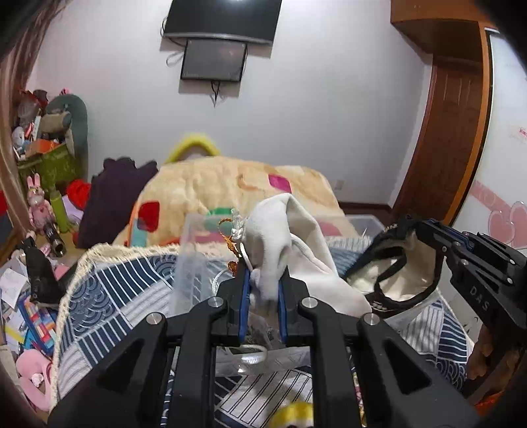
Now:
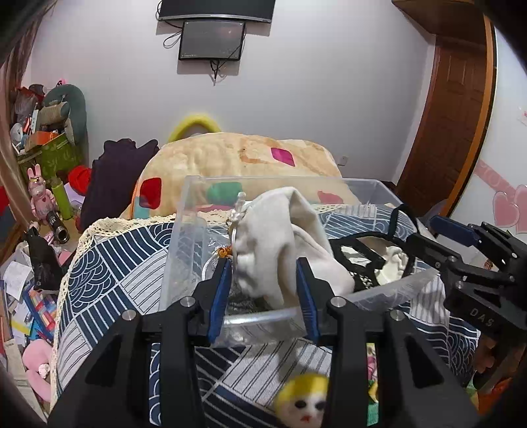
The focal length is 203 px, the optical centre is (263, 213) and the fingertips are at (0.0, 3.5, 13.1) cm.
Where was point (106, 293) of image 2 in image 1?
[108, 320]
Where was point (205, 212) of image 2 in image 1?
[203, 244]
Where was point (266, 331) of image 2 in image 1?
[261, 364]
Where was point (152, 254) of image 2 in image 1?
[151, 284]
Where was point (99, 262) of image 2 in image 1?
[100, 288]
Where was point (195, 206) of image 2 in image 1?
[194, 235]
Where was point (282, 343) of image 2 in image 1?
[275, 374]
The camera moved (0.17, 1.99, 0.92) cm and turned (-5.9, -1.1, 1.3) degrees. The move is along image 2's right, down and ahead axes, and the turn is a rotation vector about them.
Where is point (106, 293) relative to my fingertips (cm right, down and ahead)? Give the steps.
Same point in image 1: (108, 320)
Lens distortion: too large to triangulate
Estimated depth ≈ 15.5 cm
Right of the camera ≈ -16.7 cm
Down from the camera ≈ 8.5 cm
From the fingertips = (right, down, depth) − fingertips = (-16.7, 8.5, 15.5) − (0.0, 3.5, 13.1) = (-16.7, 5.0, 2.4) cm
Between the fingers? no
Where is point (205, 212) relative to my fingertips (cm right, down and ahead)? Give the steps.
Same point in image 1: (203, 244)
Lens distortion: too large to triangulate
Estimated depth ≈ 23.4 cm
Right of the camera ≈ -6.9 cm
Down from the camera ≈ 0.0 cm
From the fingertips = (right, down, depth) − fingertips = (-6.9, 0.0, 23.4) − (0.0, 3.5, 13.1) = (-6.9, -3.5, 10.3) cm
Between the fingers? no
